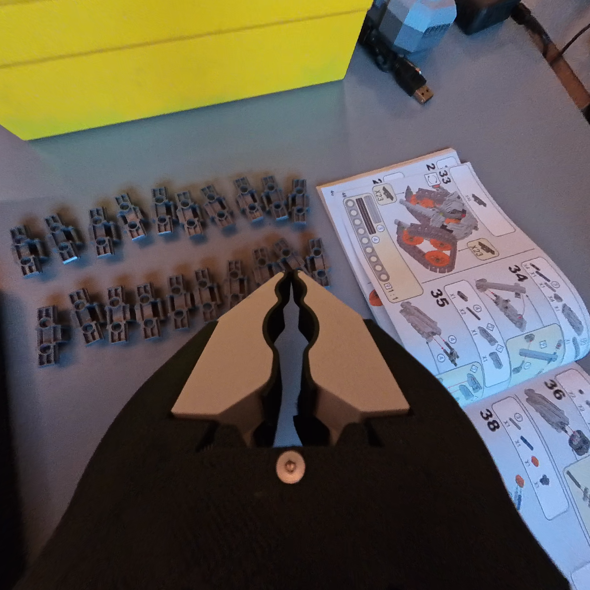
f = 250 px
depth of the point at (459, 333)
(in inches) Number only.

6.1

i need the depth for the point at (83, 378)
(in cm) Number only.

15.6

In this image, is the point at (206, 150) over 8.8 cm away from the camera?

Yes.

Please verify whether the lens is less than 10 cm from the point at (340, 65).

No.

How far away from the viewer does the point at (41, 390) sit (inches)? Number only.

6.0

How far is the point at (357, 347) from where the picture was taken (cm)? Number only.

8.3

